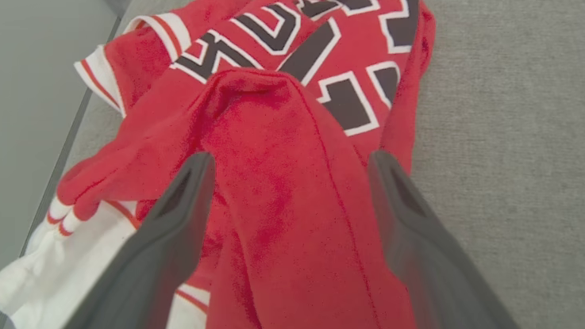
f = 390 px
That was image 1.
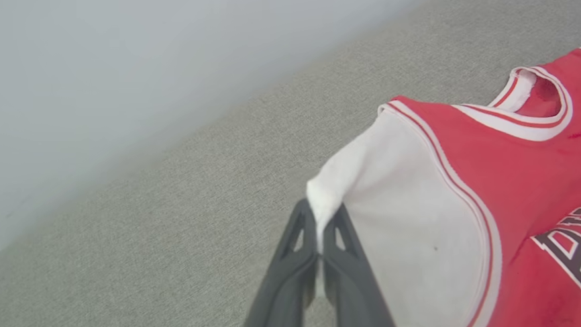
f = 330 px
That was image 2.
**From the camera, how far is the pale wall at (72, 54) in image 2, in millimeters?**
451 mm

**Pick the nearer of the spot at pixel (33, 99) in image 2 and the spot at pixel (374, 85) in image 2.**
the spot at pixel (374, 85) in image 2

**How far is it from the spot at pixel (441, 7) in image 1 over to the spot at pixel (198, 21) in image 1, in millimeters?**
142 mm

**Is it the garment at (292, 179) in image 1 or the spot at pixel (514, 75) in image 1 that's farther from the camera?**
the spot at pixel (514, 75) in image 1

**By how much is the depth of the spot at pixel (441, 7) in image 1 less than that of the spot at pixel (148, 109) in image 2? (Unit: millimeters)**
317 mm

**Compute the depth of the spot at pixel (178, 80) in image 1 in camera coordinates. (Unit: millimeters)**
179 mm

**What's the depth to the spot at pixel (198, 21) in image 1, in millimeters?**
206 mm

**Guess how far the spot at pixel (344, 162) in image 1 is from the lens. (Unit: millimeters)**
146 mm

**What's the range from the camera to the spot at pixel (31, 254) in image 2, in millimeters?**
371 mm

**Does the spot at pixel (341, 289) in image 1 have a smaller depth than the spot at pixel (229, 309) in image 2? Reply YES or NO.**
YES

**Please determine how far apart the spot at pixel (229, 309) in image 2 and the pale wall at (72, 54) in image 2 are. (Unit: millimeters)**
392 mm

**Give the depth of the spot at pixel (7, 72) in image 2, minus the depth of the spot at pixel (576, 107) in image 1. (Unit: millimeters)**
247 mm

